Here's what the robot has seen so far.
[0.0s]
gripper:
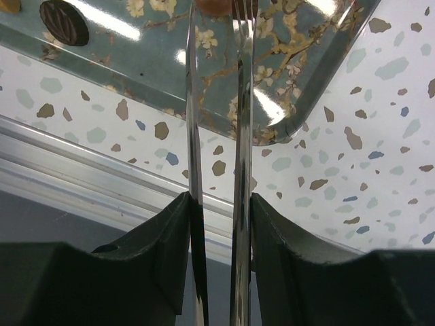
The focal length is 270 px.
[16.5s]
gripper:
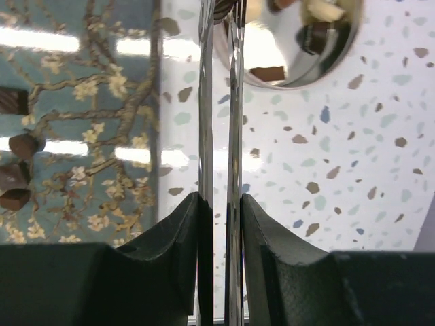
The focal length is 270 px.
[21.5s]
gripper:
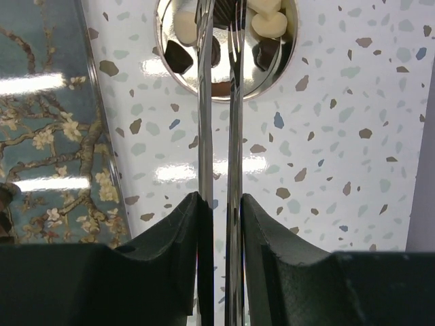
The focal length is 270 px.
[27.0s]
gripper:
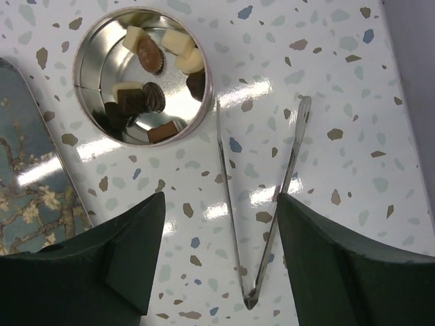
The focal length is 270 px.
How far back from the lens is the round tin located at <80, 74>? 27.0 centimeters
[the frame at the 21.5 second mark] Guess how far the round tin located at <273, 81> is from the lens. 30.7 centimeters
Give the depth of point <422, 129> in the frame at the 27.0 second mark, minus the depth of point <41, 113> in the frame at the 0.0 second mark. 6.7 centimeters
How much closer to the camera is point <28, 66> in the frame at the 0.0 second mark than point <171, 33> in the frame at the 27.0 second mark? 5.5 centimeters
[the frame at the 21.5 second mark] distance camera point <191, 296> 10.1 centimeters
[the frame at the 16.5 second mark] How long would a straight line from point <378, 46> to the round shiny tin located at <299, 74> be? 10.5 centimeters
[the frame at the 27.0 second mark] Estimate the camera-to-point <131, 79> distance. 31.8 centimeters
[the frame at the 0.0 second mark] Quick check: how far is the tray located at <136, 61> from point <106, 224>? 19.5 centimeters
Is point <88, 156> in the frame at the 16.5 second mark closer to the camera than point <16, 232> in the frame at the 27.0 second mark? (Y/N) Y
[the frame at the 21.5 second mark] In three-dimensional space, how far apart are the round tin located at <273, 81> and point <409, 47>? 18.7 centimeters
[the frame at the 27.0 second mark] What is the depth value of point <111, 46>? 29.2 centimeters
